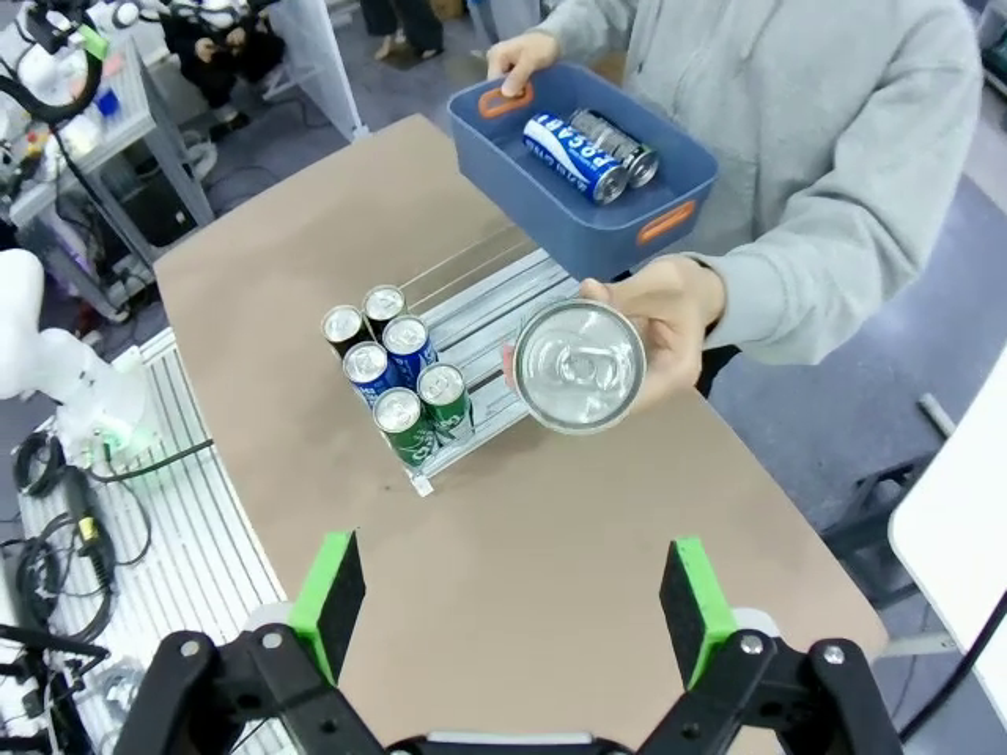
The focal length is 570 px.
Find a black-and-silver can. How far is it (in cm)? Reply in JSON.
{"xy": [343, 329], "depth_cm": 65.9}
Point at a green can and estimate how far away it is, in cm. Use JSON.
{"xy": [400, 417], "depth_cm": 58.9}
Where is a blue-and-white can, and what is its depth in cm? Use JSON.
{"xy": [595, 173], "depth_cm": 57.5}
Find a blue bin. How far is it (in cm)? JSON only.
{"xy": [595, 243], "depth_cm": 51.5}
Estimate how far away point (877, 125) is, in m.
0.405
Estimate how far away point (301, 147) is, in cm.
226.2
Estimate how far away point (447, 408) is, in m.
0.602
